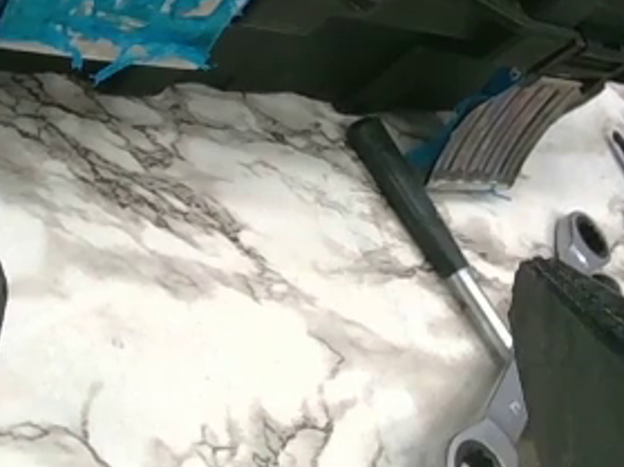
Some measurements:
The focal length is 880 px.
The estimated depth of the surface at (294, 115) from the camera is 38.6 cm.
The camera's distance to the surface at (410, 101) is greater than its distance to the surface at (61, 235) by 13.0 cm.
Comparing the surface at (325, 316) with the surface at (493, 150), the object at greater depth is the surface at (493, 150).
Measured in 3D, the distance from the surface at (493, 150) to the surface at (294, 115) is 9.8 cm.
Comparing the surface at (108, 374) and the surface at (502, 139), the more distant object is the surface at (502, 139).
